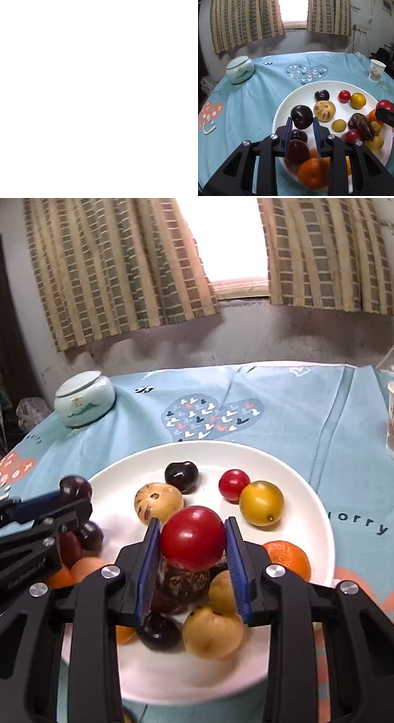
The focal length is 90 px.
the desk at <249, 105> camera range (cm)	24
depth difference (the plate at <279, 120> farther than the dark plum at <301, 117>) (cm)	5
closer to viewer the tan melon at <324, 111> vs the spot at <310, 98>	tan melon at <324, 111>
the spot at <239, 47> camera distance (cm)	79
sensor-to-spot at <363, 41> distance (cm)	75
